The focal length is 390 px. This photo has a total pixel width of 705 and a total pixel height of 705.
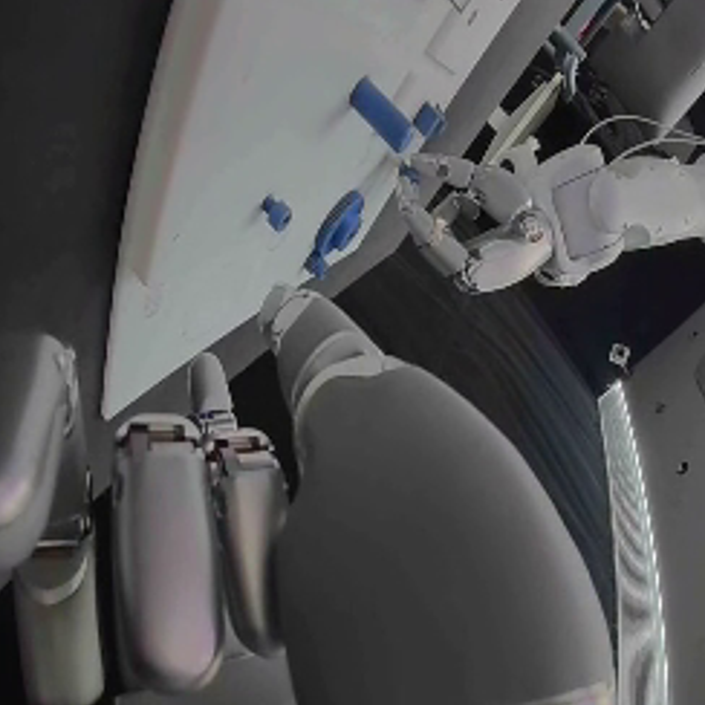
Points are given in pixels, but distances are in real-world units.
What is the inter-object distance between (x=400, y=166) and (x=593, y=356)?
3.255 metres

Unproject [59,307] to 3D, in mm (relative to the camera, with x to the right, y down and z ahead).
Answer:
(-121, -19, 133)

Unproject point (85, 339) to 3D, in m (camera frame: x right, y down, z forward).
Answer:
(-0.127, -0.008, 0.159)

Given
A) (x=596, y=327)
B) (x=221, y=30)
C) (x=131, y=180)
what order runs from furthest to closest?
(x=596, y=327) > (x=131, y=180) > (x=221, y=30)

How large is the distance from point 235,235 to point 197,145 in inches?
2.69

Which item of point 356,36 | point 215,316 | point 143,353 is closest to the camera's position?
point 356,36

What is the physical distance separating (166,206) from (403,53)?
0.609ft

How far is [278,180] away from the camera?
0.196 m

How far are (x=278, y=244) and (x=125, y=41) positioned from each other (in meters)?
0.188

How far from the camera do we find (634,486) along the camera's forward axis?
225.6cm

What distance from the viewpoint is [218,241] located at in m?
0.179

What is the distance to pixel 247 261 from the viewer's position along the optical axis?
253 mm

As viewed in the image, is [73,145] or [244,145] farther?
[244,145]

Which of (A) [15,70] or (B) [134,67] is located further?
(B) [134,67]

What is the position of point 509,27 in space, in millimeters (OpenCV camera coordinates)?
(192, -314, 397)

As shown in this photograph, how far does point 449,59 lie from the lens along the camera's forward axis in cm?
29.6

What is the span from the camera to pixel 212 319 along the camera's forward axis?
26.6cm

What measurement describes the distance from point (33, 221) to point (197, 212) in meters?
0.065

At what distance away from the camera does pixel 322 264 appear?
373 millimetres

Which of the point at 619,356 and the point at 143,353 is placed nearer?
the point at 143,353

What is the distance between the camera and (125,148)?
0.121 m

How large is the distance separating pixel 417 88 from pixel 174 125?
0.781ft

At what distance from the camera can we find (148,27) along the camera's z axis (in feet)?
0.317
